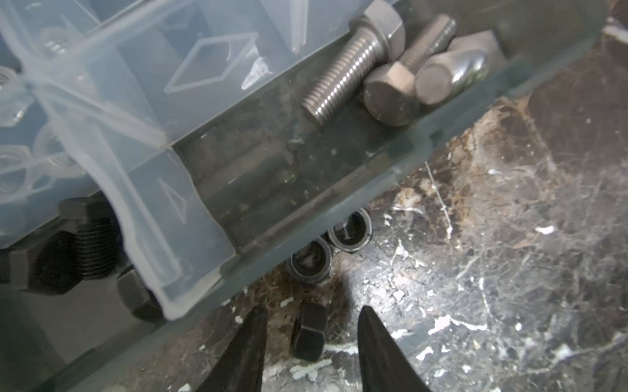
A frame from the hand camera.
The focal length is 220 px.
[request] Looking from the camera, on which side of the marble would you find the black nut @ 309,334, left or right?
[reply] Left
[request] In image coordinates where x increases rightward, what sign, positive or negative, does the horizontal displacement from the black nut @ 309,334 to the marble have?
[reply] Positive
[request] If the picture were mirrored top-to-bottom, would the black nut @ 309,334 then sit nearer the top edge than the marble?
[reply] Yes
